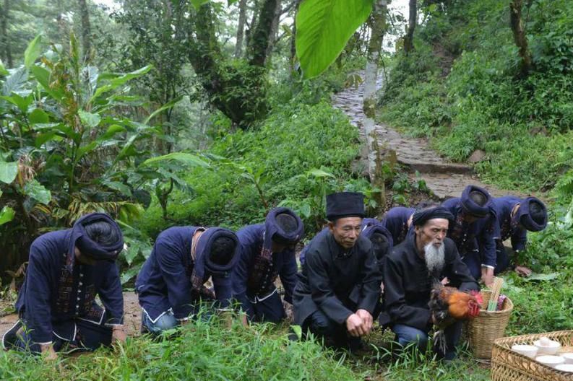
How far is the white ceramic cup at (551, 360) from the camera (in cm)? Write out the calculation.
Opposite edges: (534, 358), (564, 361)
Real size: about 17.0 cm
Apparent size = sqrt((564 - 534)^2 + (361 - 358)^2) = 30 px
Focal length: about 660 px
Distance from the camera = focal length * real size / apparent size = 660 * 17.0 / 30 = 374.0 cm
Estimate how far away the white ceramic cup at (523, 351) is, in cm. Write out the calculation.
Opposite edges: (510, 347), (537, 355)
Real size: about 16.0 cm
Apparent size = sqrt((537 - 510)^2 + (355 - 347)^2) = 28 px
Distance from the camera = focal length * real size / apparent size = 660 * 16.0 / 28 = 377.1 cm
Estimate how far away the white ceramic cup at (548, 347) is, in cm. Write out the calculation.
Opposite edges: (533, 343), (560, 345)
Real size: about 16.0 cm
Apparent size = sqrt((560 - 533)^2 + (345 - 343)^2) = 27 px
Distance from the camera = focal length * real size / apparent size = 660 * 16.0 / 27 = 391.1 cm
